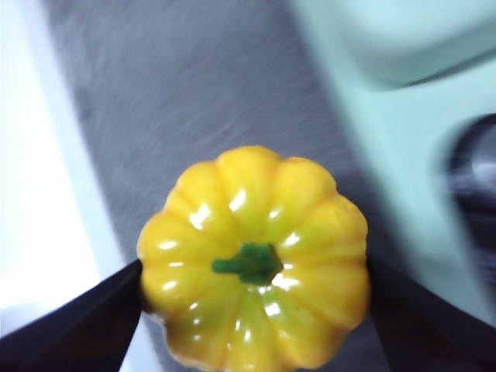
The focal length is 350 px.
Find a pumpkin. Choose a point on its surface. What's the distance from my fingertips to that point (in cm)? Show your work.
Where the fingertips would meet: at (256, 268), depth ~ 12.3 cm
Pumpkin: at (255, 260), depth ~ 9.6 cm
Forward = object depth - fingertip depth = 9.6 - 12.3 = -2.7 cm
Right of the fingertips ~ -0.1 cm
Down from the fingertips ~ -0.9 cm
Total distance = sqrt(forward**2 + right**2 + down**2) = sqrt((-2.7)**2 + (-0.1)**2 + (-0.9)**2) = 2.8 cm
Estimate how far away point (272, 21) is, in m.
0.224
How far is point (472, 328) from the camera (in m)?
0.075
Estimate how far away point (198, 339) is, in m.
0.092
